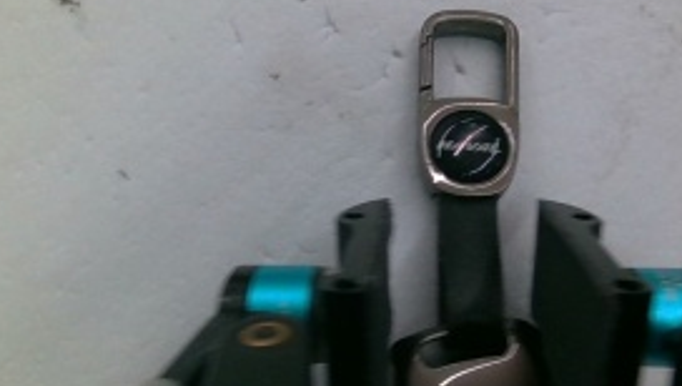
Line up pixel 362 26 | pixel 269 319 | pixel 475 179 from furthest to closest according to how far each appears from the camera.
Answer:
pixel 362 26
pixel 475 179
pixel 269 319

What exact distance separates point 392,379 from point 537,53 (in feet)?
0.262

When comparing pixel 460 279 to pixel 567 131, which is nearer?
pixel 460 279

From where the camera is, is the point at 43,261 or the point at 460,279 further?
the point at 43,261

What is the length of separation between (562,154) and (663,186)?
2.3 centimetres

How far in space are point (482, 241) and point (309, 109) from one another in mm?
49

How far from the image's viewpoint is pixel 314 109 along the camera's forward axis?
0.121m

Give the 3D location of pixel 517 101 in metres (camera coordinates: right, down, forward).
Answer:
(0.038, -0.019, 0.113)

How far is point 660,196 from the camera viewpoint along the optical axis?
110 millimetres

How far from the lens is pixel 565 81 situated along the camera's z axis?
0.118 meters

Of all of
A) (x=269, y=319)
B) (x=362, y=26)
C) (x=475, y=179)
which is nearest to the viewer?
(x=269, y=319)

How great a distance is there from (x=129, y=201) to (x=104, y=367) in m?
0.033

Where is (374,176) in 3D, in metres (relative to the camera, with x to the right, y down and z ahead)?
(0.007, -0.003, 0.116)

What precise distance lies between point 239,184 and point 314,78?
28 mm

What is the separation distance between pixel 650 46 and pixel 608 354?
3.36 inches

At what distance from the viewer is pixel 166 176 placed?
0.120m

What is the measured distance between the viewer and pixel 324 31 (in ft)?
0.412

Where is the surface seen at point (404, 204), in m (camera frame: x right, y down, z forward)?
(0.014, 0.002, 0.114)

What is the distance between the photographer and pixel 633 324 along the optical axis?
0.207 feet

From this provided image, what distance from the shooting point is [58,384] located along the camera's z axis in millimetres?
111

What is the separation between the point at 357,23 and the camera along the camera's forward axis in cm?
12.5

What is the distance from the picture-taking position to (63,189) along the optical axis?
0.397 feet

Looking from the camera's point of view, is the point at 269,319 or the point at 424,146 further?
the point at 424,146
